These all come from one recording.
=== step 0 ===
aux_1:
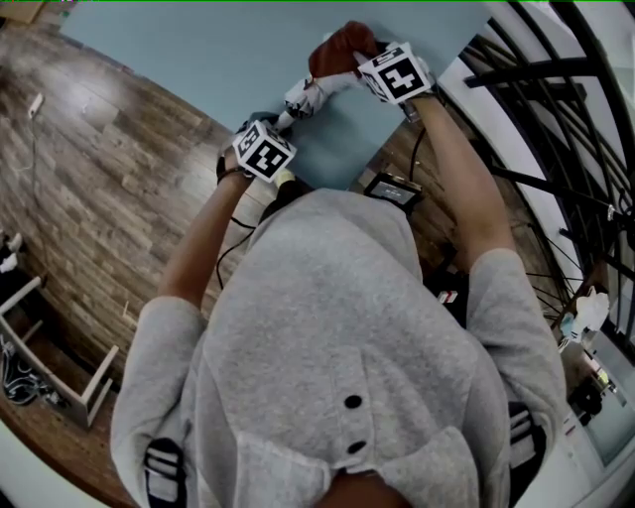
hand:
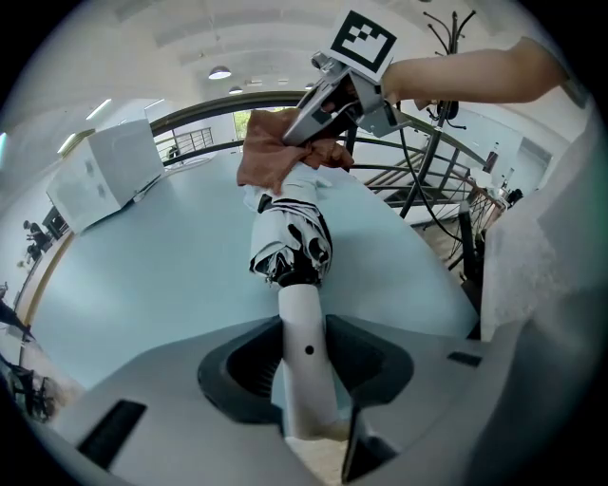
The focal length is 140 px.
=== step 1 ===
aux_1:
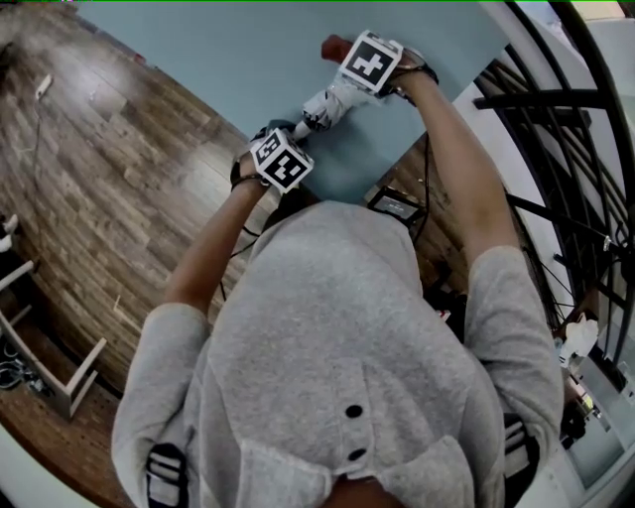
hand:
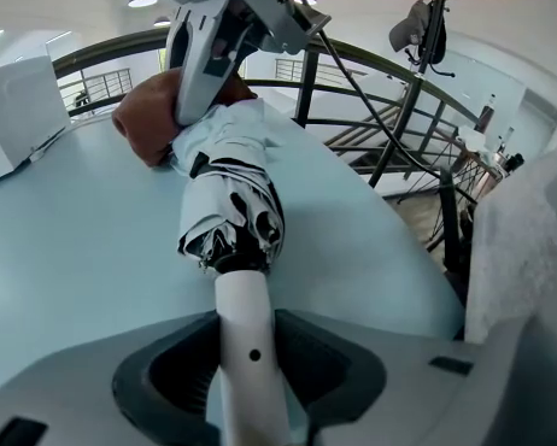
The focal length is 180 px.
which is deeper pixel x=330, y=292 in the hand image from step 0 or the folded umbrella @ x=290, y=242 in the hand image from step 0 pixel x=330, y=292 in the hand image from step 0
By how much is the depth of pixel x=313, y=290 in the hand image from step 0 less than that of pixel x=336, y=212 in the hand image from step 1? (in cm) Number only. 9.7
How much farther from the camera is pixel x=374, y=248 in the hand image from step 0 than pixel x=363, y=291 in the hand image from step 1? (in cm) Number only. 3.2
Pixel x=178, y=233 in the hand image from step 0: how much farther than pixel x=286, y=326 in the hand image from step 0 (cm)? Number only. 9.5
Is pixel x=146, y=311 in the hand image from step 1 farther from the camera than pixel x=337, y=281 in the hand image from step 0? No
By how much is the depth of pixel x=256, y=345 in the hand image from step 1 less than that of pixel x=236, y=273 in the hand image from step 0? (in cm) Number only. 6.0
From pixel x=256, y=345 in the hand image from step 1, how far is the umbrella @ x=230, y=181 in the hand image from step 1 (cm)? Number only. 9.2
